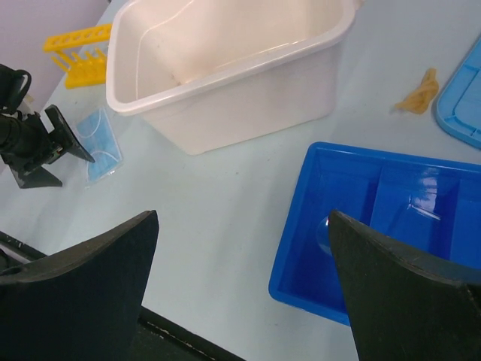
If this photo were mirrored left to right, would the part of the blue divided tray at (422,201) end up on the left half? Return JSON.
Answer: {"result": "yes"}
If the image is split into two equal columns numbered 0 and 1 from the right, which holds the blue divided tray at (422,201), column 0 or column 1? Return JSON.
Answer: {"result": "column 0"}
